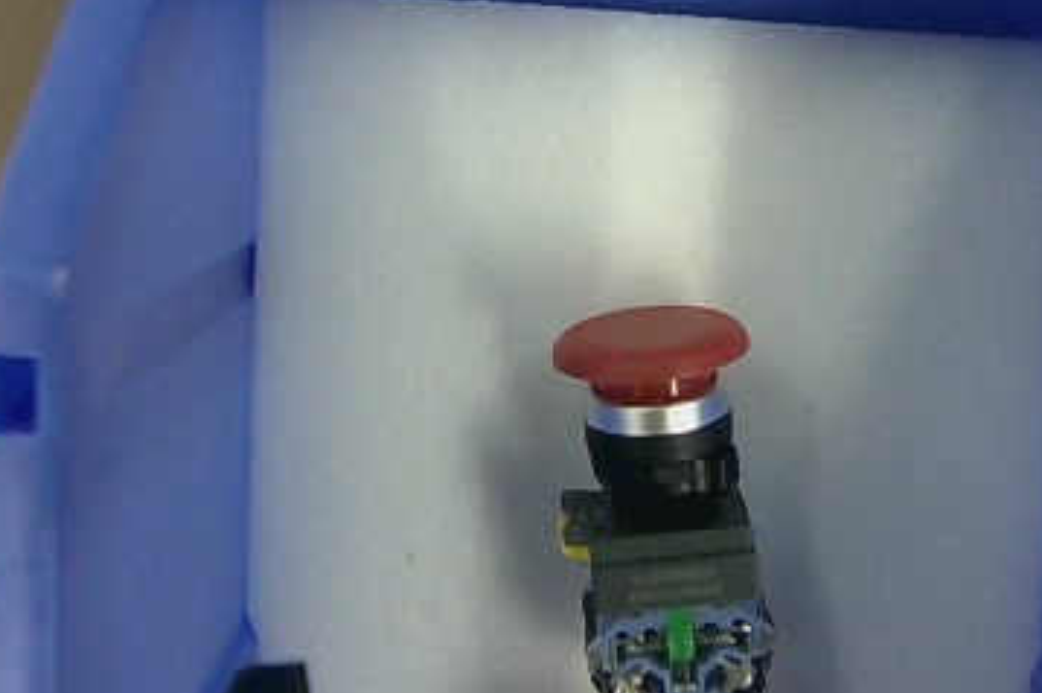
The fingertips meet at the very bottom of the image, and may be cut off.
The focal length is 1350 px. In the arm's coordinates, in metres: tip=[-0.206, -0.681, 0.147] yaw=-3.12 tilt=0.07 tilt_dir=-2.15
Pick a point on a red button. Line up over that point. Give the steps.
Red button: pixel (647, 356)
Going straight down, the gripper lands at: (659, 478)
Error right in the image ≈ -0.001 m
Error up in the image ≈ 0.024 m
Image right, in the arm's axes = (cos(yaw), sin(yaw)) = (cos(-3.12), sin(-3.12)) = (-1.000, -0.022)
Image up, in the arm's axes = (-sin(yaw), cos(yaw)) = (0.022, -1.000)
Move = error right · image right + error up · image up = -0.001 · (-1.000, -0.022) + 0.024 · (0.022, -1.000) = (0.002, -0.024) m
New position = tip + move = (-0.206, -0.681) + (0.002, -0.024) = (-0.204, -0.705) m
Length of the move = √(0.002² + (-0.024)²) = 0.024 m
Lined up to begin with (within 0.02 m)? 0.024 ≥ 0.02, so no
